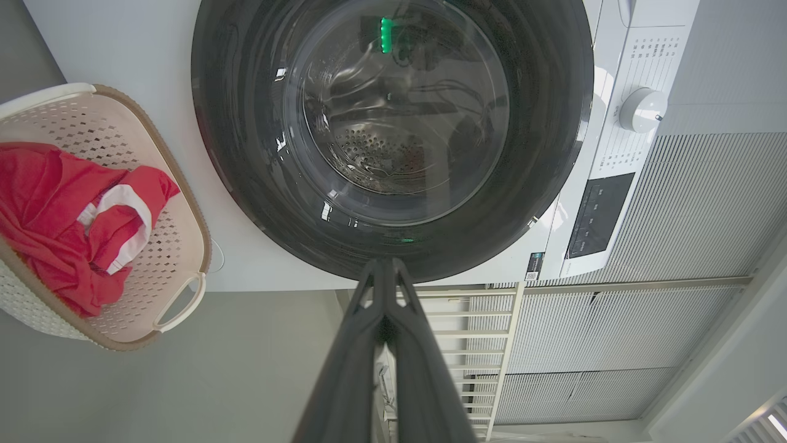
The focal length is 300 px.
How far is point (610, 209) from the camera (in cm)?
46.4
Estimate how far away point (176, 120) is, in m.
0.42
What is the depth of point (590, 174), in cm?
42.8
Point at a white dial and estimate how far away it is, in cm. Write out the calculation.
Position in the image: (643, 109)
Edges: (636, 132), (650, 89)
Span in pixels = √((650 - 636)² + (132 - 89)²) = 45 px
Physical span ≈ 5.3 cm
Depth = focal length × physical span / span in pixels = 300 × 5.3 / 45 = 35.3 cm
